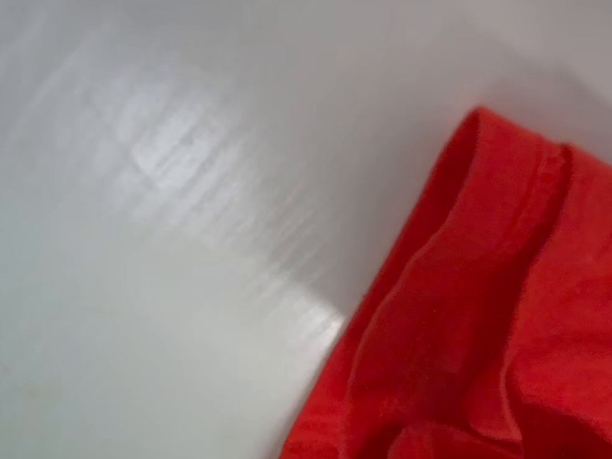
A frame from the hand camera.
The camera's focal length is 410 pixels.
- What's the as-the-crow-flies distance from the spot at (x=123, y=185) to the spot at (x=592, y=374)? [inches] No need to be exact.
- 4 in
- The spot at (x=227, y=92) and the spot at (x=343, y=355): which of them is farther from the lens?
- The spot at (x=343, y=355)
- Depth of the spot at (x=123, y=185) from the viewer? [inches] No need to be exact.
- 3 in
- What's the camera depth reading for the spot at (x=582, y=162)? [inches] No need to be exact.
- 3 in
- Which is nearer to the camera, would you say: the spot at (x=571, y=56) or the spot at (x=592, y=374)?
- The spot at (x=571, y=56)
